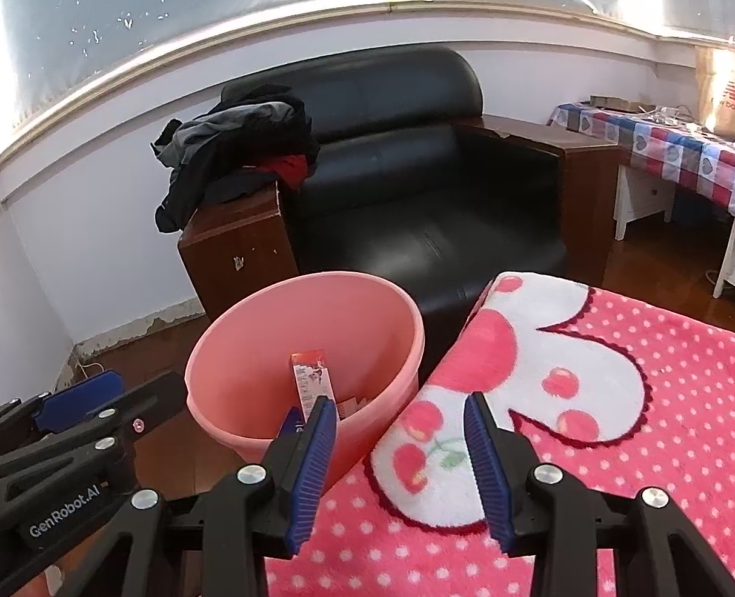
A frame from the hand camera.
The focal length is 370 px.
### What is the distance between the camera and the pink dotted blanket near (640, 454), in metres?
It's about 0.194 metres away.

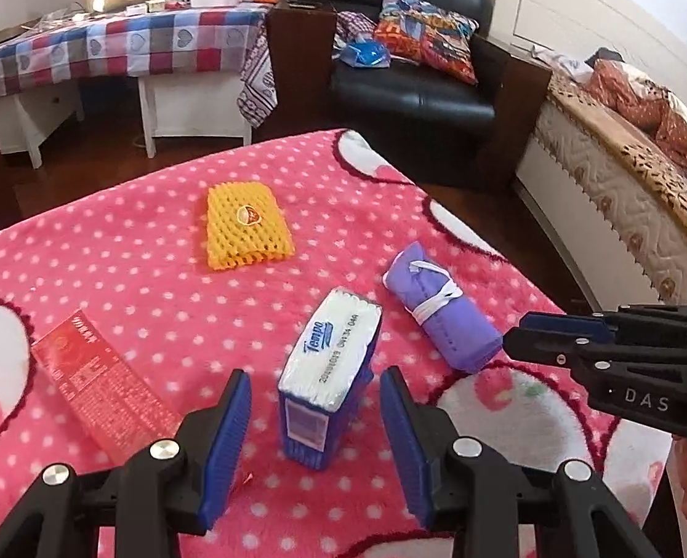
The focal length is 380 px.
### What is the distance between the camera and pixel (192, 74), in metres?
It's about 1.003 metres away.

